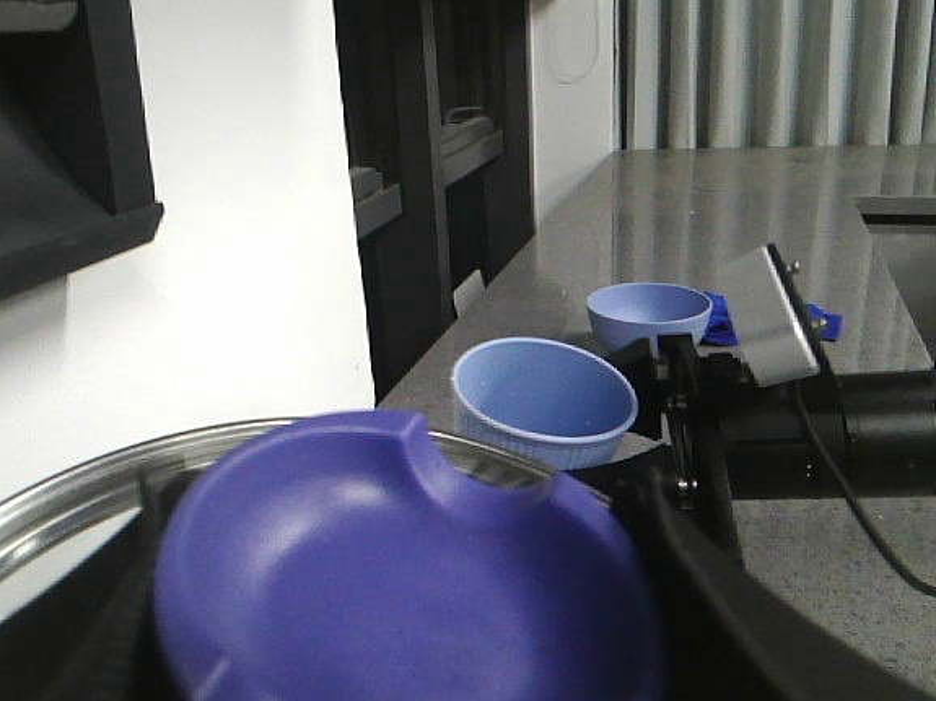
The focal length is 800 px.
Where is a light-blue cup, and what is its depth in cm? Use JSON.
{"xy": [539, 399], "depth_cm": 44.0}
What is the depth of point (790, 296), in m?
0.327
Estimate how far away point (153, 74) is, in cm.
55.1
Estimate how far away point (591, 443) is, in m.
0.375
